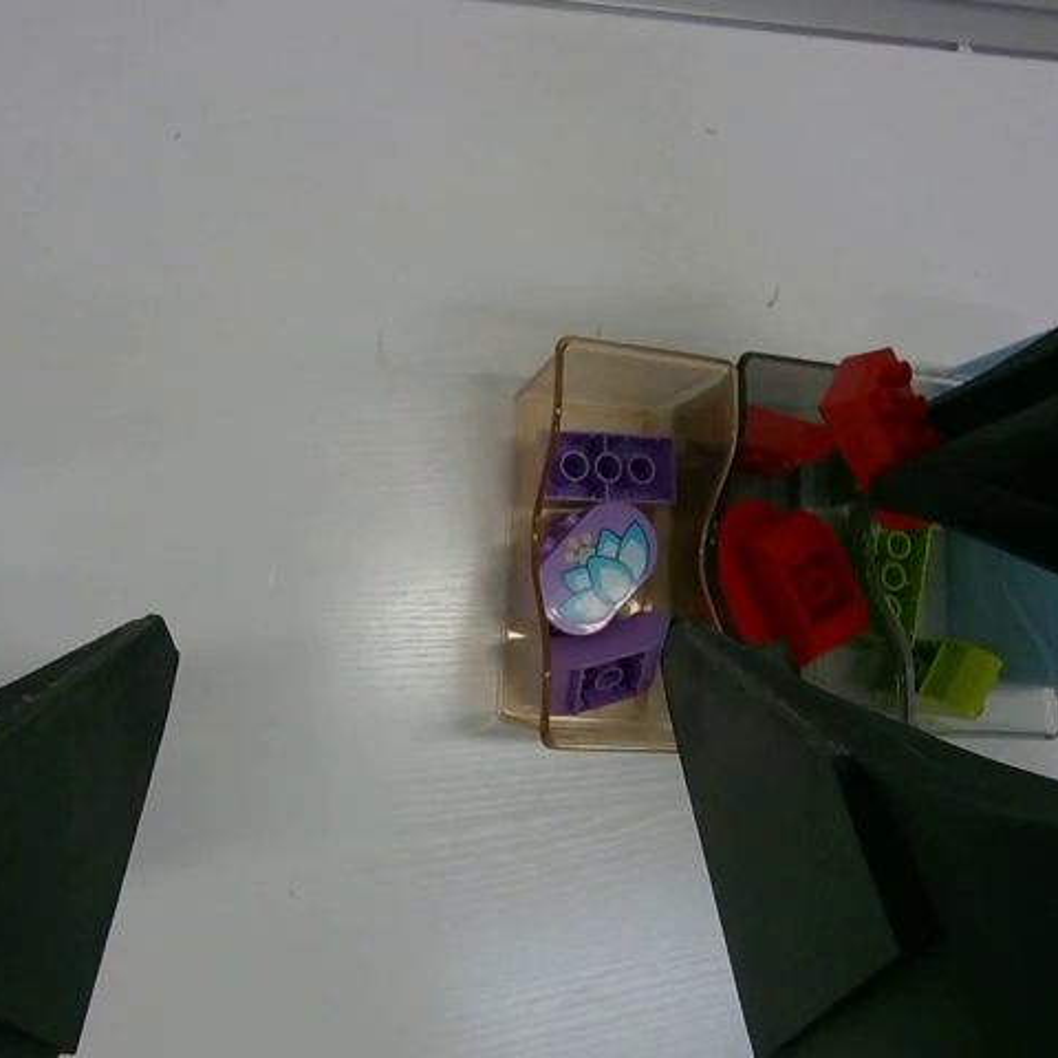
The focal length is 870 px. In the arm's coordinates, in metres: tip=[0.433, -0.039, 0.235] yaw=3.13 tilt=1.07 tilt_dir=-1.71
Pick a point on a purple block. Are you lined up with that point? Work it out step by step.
Purple block: at (609, 666)
Spot straight below the gripper: (310, 669)
Error right in the image ~ 0.122 m
Error up in the image ~ -0.001 m
Image right, in the arm's axes = (cos(yaw), sin(yaw)) = (cos(3.13), sin(3.13)) = (-1.000, 0.012)
Image up, in the arm's axes = (-sin(yaw), cos(yaw)) = (-0.012, -1.000)
Move = error right * image right + error up * image up = 0.122 * (-1.000, 0.012) + (-0.001) * (-0.012, -1.000) = (-0.122, 0.002) m
Target = tip + move = (0.433, -0.039) + (-0.122, 0.002) = (0.311, -0.037) m
Distance to move = sqrt((-0.122)**2 + 0.002**2) = 0.122 m
Lined up (within 0.02 m)? 0.122 >= 0.02, so no
